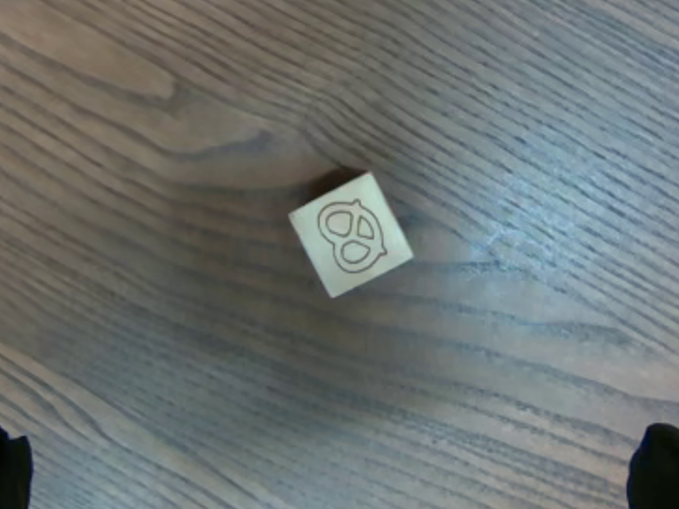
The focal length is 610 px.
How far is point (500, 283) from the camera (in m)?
0.218
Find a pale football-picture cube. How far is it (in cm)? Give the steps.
Location: (348, 231)
Edge pixels: (330, 193), (372, 277)
Apparent size = √((372 − 330)² + (277 − 193)²) = 94 px
Actual size ≈ 2.9 cm
Distance from the camera = focal length × actual size ÷ apparent size = 610 × 2.9 ÷ 94 = 18.8 cm
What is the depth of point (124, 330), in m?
0.232
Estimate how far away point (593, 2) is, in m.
0.205
